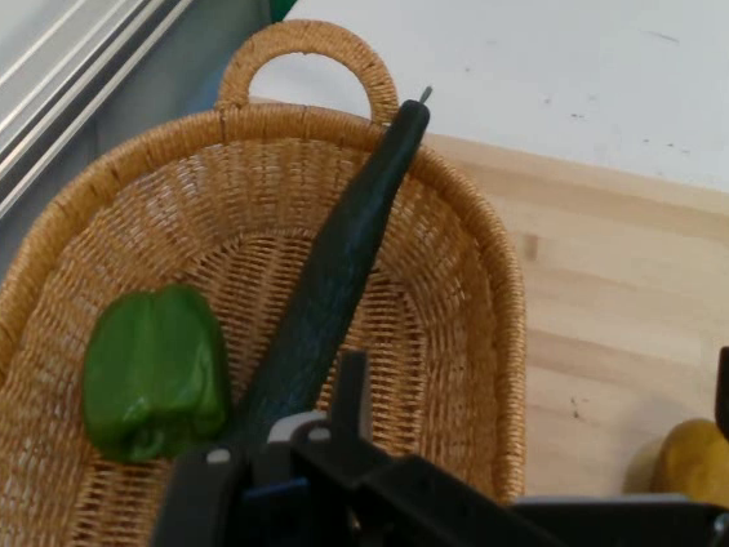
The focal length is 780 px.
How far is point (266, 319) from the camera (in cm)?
46.2
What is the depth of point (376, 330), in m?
0.463
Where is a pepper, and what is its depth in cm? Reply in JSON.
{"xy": [154, 385], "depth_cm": 36.9}
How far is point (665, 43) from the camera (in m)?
0.638
